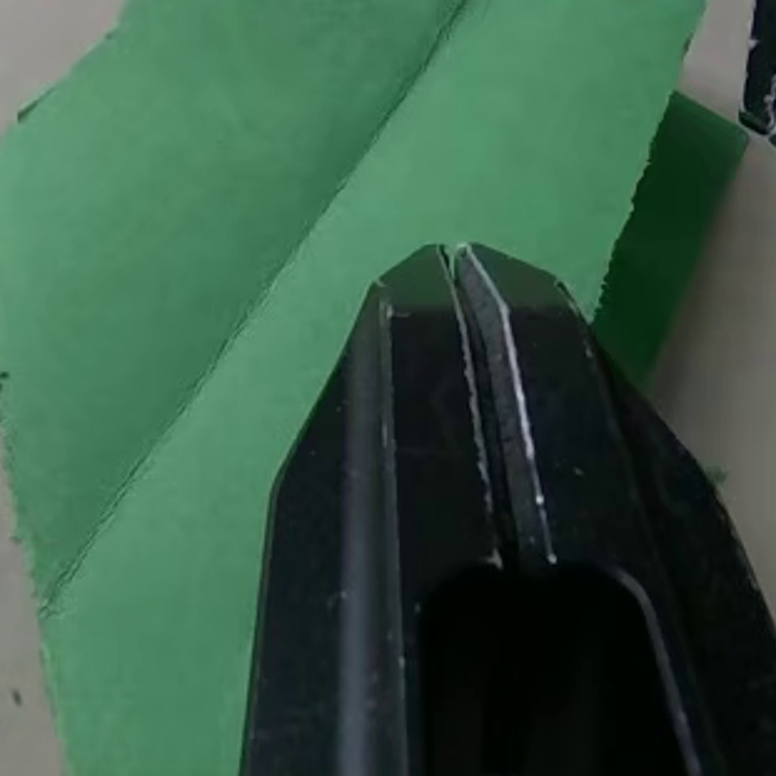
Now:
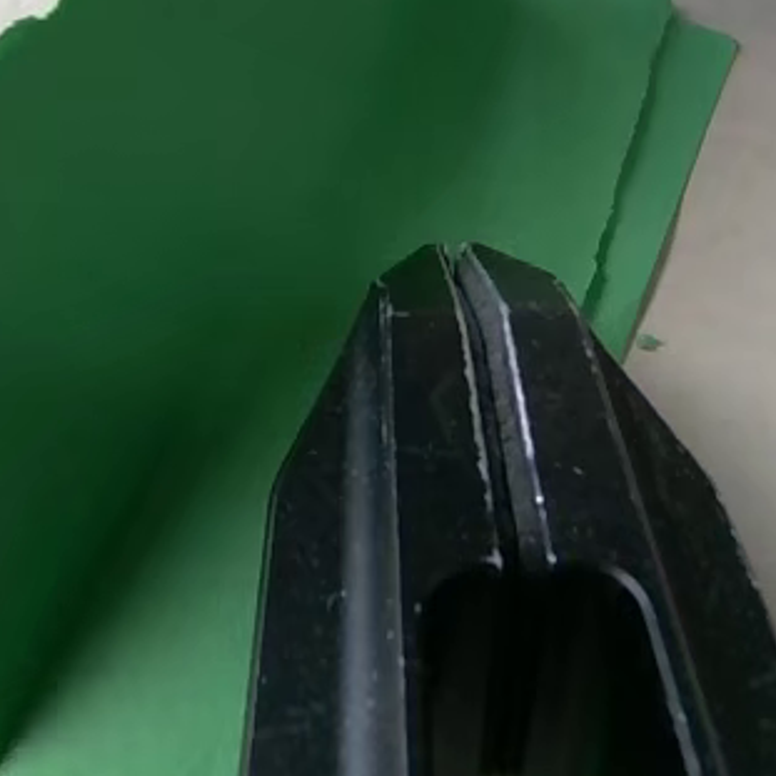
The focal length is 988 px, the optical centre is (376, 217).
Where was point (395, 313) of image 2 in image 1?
on the gripper
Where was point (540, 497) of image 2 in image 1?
on the gripper
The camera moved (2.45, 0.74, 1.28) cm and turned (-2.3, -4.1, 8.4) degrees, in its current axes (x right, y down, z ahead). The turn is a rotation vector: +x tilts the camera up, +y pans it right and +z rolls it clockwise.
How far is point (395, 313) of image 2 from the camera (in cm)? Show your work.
Match in image 1: it moves with the camera, so can't triangulate
Depth by eye ≈ 7.7 cm
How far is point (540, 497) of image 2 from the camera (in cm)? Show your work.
Match in image 1: it moves with the camera, so can't triangulate
Depth by eye ≈ 6.0 cm
